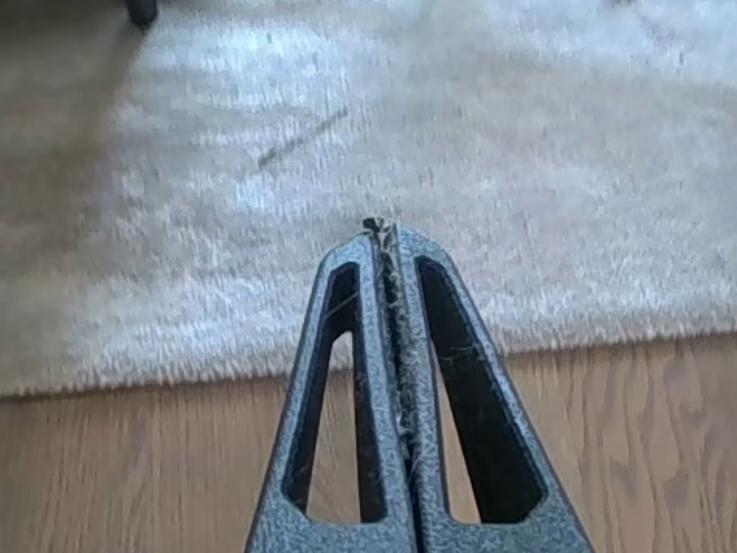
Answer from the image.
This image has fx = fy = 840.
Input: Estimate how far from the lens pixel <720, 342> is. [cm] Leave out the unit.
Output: 77.4
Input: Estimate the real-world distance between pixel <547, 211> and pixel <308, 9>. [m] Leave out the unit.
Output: 0.367
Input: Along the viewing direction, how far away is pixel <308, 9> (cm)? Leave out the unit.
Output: 96.4
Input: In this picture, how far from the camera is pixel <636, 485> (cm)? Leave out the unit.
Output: 71.4
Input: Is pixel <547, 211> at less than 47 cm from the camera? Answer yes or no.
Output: no
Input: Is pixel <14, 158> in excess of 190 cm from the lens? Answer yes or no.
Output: no
